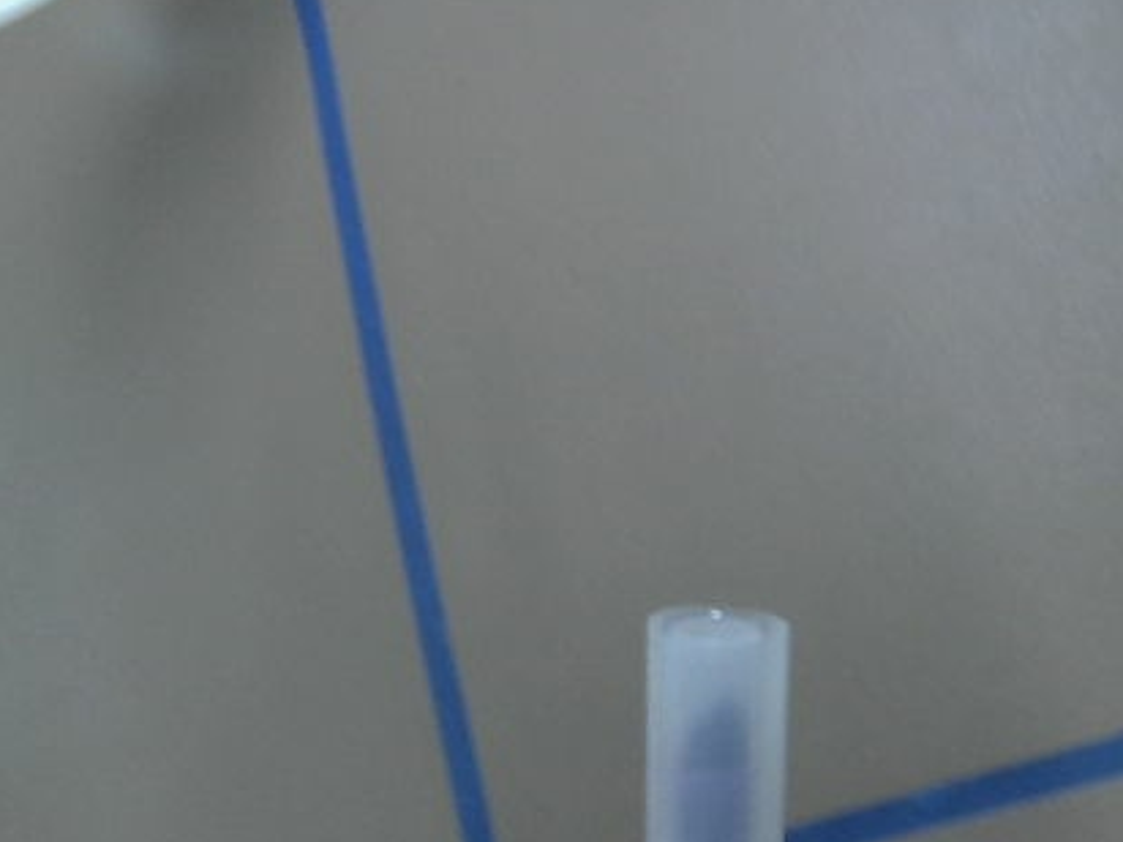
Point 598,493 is 0.000 m above the table.
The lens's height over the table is 0.358 m.
